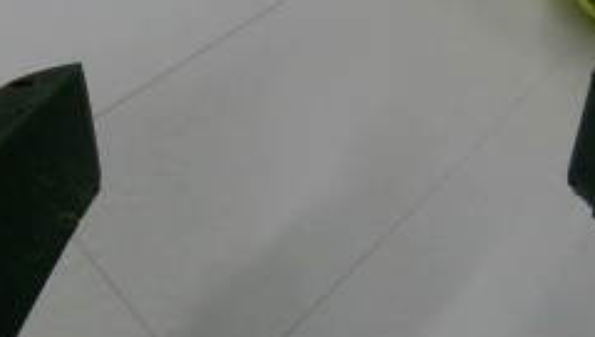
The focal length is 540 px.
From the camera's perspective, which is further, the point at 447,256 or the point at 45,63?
the point at 45,63

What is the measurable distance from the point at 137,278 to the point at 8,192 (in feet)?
0.27

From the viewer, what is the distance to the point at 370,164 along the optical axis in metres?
0.17

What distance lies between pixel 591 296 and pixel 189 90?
13.8cm

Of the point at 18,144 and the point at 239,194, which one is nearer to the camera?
the point at 18,144

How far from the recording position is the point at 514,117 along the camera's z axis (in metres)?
0.18

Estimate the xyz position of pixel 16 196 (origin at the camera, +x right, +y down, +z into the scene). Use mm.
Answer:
(-37, 4, 72)

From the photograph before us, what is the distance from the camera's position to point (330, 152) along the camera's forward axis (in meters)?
0.17

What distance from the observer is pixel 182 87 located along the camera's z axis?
181 millimetres

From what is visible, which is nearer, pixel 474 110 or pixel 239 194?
pixel 239 194

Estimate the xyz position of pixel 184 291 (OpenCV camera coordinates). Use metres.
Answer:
(-0.030, 0.033, 0.146)

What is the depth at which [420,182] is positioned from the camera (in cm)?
16.9

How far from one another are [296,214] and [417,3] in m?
0.11

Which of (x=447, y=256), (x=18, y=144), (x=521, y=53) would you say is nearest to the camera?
(x=18, y=144)

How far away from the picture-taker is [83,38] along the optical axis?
0.19 metres

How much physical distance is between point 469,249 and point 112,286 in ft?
0.33

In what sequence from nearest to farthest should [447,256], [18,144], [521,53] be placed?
[18,144] → [447,256] → [521,53]

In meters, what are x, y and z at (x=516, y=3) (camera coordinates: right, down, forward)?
(0.090, -0.068, 0.216)

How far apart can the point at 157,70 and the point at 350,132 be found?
70 mm

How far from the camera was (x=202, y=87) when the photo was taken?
182 mm

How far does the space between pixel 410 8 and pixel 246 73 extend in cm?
7.3

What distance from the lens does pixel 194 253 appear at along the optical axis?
0.498ft

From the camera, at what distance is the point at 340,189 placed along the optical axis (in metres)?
0.17
